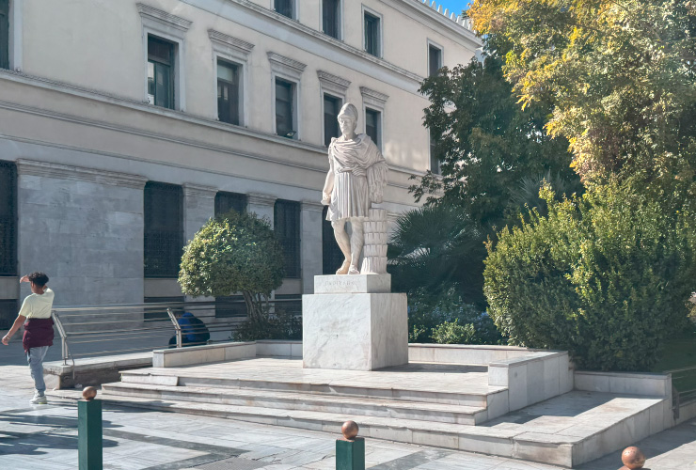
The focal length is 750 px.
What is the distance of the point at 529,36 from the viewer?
1338 cm

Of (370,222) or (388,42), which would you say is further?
(388,42)

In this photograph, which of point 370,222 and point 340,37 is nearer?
point 370,222

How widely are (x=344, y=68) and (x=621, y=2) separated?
21.3 meters

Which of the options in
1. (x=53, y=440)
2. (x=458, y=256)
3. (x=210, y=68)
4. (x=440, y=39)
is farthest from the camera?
(x=440, y=39)

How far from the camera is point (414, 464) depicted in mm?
6898

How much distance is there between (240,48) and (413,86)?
1202 cm

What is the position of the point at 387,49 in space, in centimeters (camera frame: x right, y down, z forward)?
(182, -864, 3469)

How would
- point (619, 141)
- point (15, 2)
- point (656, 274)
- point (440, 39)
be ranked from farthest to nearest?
1. point (440, 39)
2. point (15, 2)
3. point (619, 141)
4. point (656, 274)

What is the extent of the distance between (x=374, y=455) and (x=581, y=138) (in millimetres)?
7783

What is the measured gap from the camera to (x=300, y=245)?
1170 inches

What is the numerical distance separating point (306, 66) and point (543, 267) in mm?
20907

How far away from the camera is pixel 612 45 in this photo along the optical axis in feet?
38.3

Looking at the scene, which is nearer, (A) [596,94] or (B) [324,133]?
(A) [596,94]

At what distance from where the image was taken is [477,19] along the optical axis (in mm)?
18969

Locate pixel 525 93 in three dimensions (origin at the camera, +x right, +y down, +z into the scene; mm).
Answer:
(3325, -2654, 13984)

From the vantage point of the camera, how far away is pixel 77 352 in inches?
641

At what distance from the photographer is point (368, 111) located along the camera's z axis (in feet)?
112

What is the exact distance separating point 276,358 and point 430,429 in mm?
6216

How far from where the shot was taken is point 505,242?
11.6 metres

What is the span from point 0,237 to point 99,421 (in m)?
16.6

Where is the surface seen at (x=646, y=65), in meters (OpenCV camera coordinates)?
(4.63, -2.63, 11.56)

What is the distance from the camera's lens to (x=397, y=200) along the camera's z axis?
34781 millimetres
